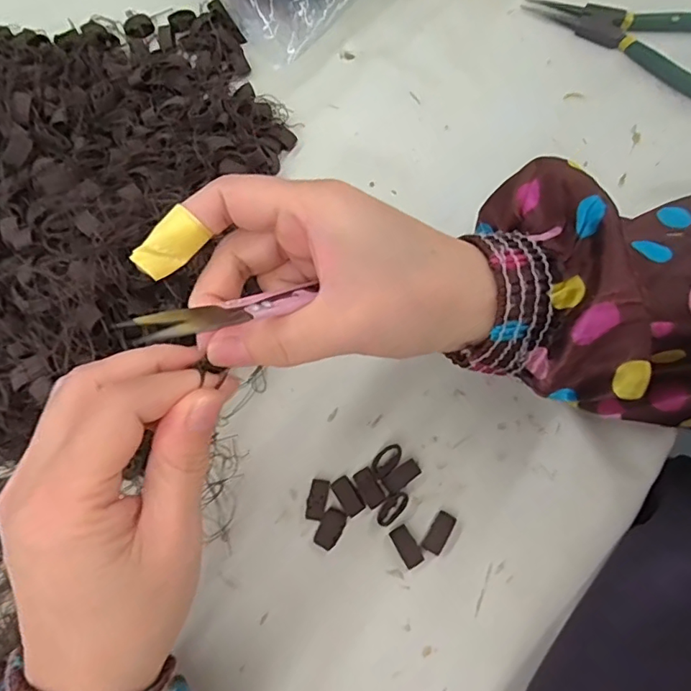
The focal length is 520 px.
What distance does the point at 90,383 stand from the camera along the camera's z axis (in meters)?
0.192

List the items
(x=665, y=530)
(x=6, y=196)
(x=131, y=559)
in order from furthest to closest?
(x=6, y=196) > (x=665, y=530) > (x=131, y=559)

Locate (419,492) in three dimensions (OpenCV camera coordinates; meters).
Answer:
(0.041, 0.080, 0.285)

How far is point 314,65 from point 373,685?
14.85 inches

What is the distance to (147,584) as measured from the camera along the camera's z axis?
0.182 m

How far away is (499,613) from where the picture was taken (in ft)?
0.859

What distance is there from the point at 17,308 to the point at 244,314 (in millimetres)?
177

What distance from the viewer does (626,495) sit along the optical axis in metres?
0.270

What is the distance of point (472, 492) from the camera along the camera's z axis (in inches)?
11.02

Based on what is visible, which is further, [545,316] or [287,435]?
[287,435]

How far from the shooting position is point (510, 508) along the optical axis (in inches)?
10.88

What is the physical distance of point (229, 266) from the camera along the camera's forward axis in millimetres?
208

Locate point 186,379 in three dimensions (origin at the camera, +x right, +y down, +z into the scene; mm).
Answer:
(-55, 11, 190)

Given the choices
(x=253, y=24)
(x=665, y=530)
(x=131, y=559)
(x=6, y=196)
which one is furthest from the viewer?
(x=253, y=24)

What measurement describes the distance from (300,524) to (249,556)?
0.030 metres

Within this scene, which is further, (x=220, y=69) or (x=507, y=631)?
(x=220, y=69)

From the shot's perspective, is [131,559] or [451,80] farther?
[451,80]

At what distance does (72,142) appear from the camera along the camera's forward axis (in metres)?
0.331

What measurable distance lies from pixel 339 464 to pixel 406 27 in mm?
312

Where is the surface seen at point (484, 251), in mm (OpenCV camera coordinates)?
(55, -37, 197)

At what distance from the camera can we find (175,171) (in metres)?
0.308

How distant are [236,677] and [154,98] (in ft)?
1.110

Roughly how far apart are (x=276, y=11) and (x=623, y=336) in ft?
1.001
